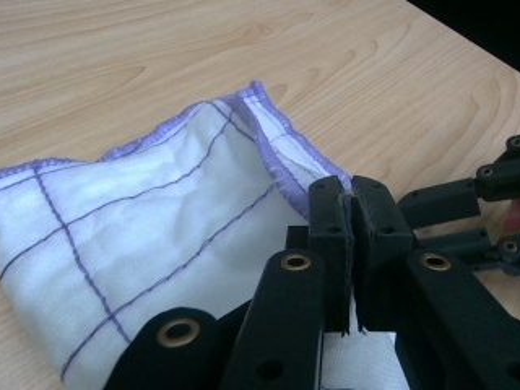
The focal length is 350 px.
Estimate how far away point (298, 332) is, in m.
0.06
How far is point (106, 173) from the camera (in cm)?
16.6
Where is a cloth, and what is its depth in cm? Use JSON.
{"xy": [125, 236], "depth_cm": 15.0}
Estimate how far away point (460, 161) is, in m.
0.24
